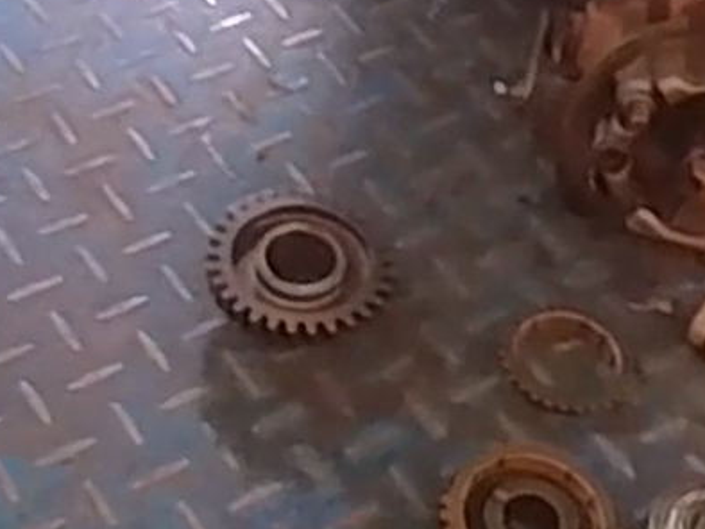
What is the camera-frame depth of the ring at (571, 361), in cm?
58.2
